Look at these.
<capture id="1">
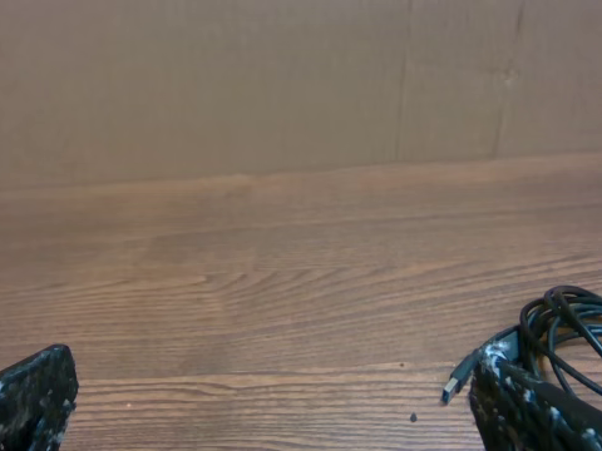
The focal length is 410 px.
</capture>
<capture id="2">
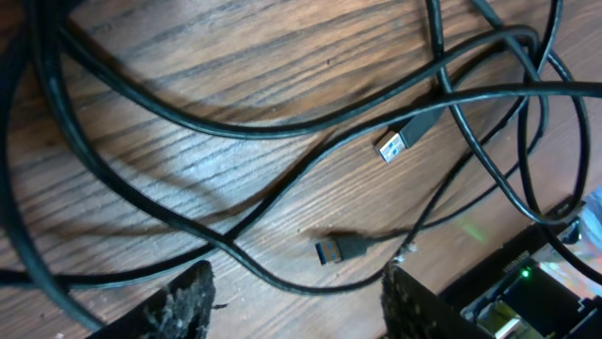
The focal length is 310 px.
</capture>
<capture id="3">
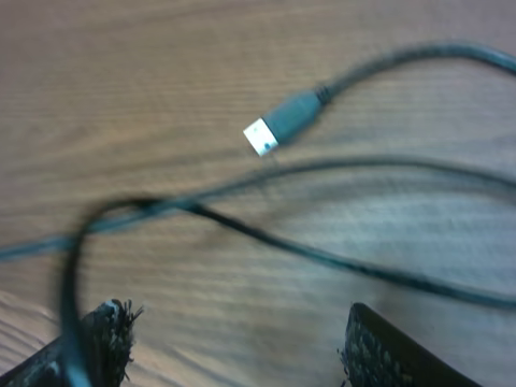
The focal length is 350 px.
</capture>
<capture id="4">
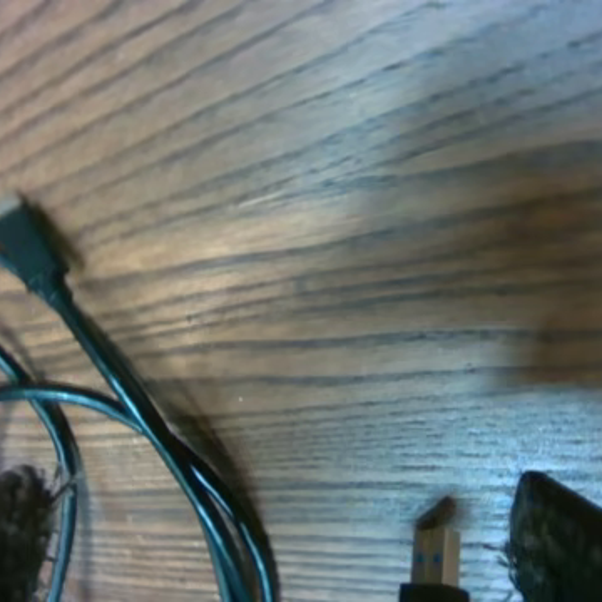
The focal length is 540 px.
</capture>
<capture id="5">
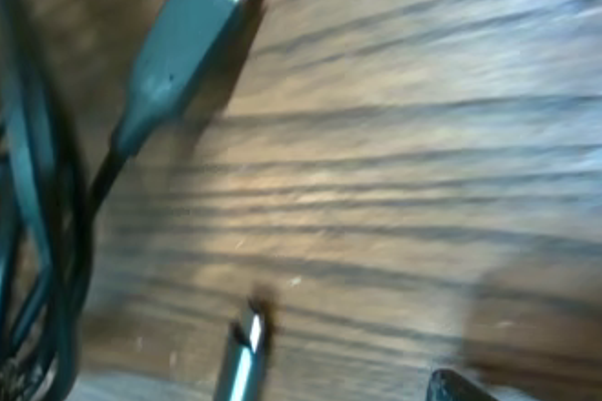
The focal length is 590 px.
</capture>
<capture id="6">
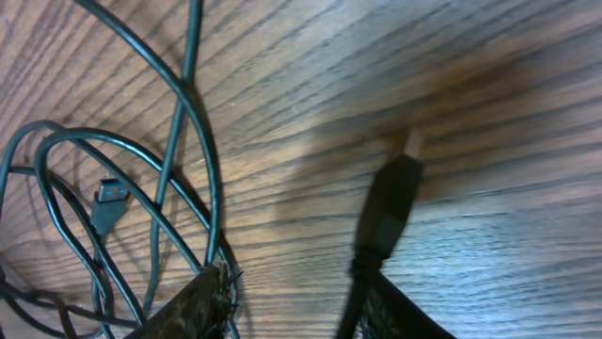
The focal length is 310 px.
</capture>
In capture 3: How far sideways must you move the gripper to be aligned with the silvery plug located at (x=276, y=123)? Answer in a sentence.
Measured sideways from the fingers, the position of the silvery plug located at (x=276, y=123) is 1.8 cm to the right.
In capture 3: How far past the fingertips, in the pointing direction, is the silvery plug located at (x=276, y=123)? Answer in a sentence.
The forward distance from the fingertips along the tool axis to the silvery plug located at (x=276, y=123) is 11.5 cm.
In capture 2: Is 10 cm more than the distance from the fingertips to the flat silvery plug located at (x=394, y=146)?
Yes.
